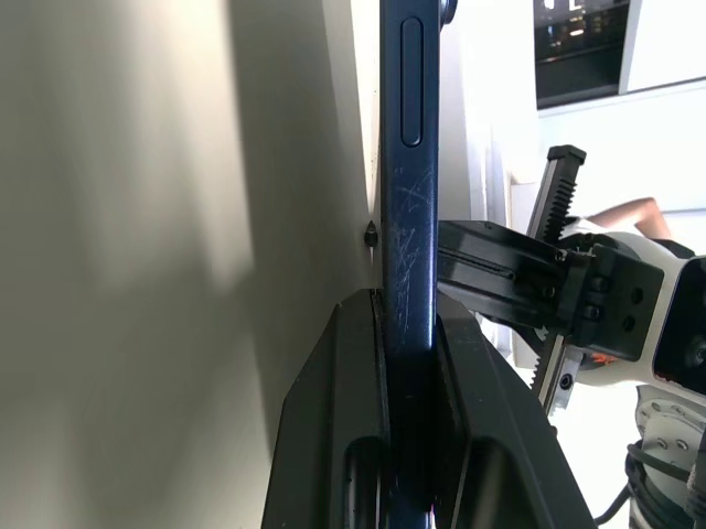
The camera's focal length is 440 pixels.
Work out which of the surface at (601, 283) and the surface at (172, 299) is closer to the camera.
surface at (172, 299)
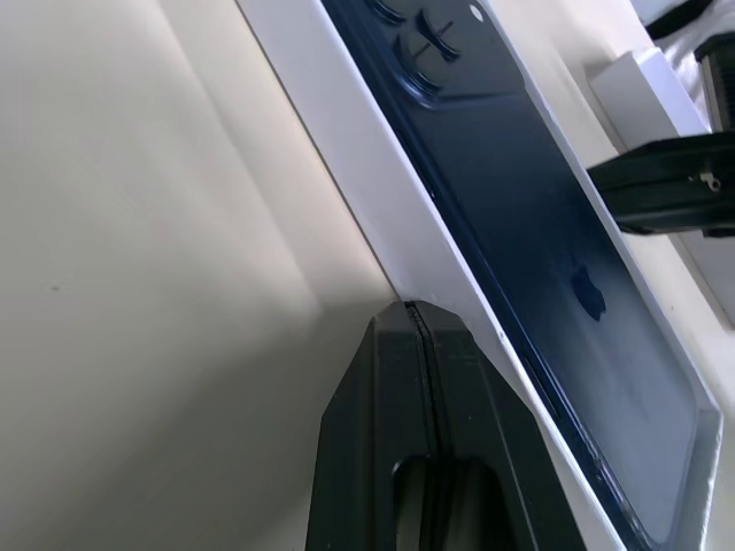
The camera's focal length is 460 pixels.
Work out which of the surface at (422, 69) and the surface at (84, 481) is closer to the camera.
surface at (84, 481)
